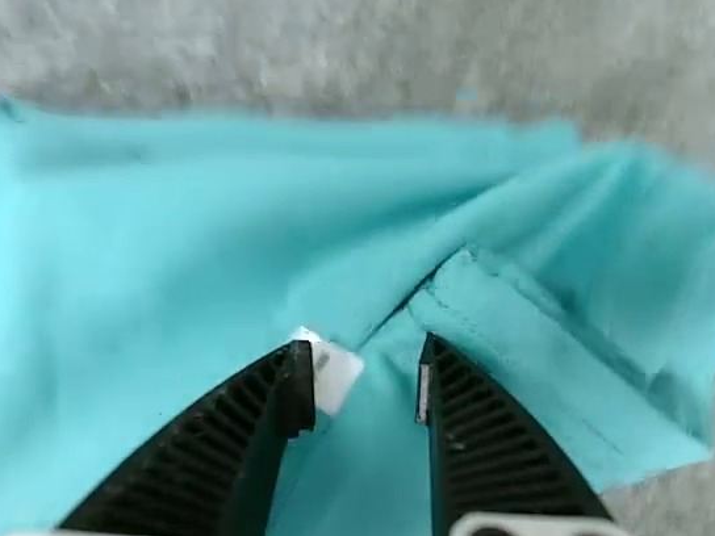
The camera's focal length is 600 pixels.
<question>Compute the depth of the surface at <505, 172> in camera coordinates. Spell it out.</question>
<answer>Fourteen centimetres.</answer>
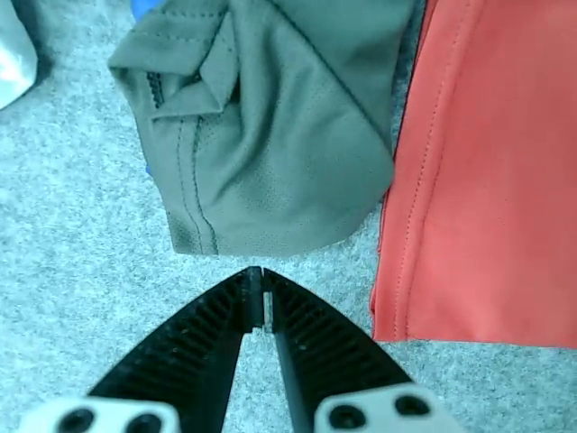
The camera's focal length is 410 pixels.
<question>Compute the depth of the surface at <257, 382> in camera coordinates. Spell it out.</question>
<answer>Twenty-one centimetres.</answer>
